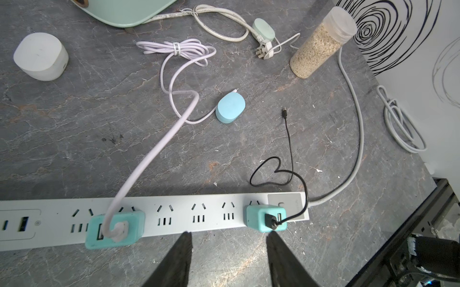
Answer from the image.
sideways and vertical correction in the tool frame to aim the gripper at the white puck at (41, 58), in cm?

In the end effector's frame, pointing the fingers straight at the white puck at (41, 58) calls for a shift of 24.5 cm left and 8.8 cm up.

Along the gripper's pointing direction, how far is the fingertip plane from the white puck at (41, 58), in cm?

17.3 cm ahead.

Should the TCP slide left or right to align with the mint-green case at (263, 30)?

Right, judging by the image.

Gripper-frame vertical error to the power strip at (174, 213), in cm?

For the arm to point straight at the power strip at (174, 213), its up/down shift in the gripper frame is 7.8 cm down.

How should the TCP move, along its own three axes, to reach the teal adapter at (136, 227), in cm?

The TCP reaches the teal adapter at (136, 227) after a tool-frame translation of 9.0 cm left, 5.0 cm down and 4.4 cm forward.

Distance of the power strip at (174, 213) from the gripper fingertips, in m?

approx 0.134 m

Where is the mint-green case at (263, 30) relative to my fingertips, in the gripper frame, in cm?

Move the gripper 8.1 cm right, 14.3 cm up and 38.7 cm forward.

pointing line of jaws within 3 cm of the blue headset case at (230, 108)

Yes

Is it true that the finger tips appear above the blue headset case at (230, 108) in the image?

No.

